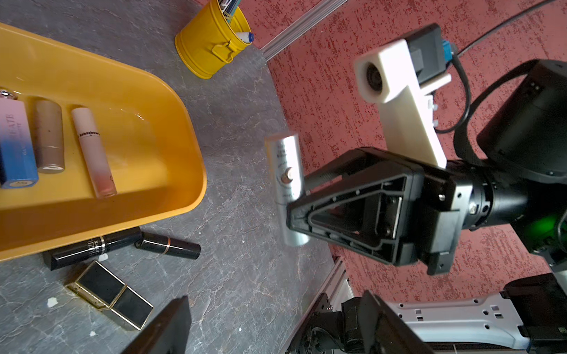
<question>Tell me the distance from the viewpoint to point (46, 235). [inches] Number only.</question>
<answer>7.7</answer>
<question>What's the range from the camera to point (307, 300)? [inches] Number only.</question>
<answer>21.2</answer>
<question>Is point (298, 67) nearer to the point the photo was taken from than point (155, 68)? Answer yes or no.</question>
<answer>no</answer>
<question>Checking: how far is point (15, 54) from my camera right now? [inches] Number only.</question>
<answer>7.3</answer>
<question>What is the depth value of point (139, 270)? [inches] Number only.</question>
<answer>10.1</answer>
